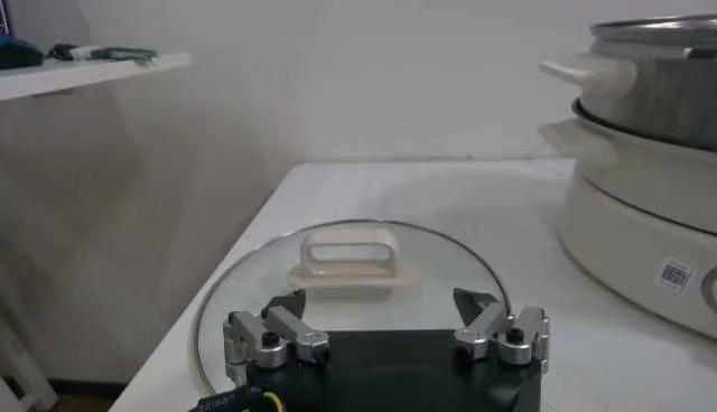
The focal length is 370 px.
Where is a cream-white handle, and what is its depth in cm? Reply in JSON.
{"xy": [606, 75], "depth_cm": 27.6}
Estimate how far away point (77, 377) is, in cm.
106.4
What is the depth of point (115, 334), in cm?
96.1
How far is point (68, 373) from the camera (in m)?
1.06
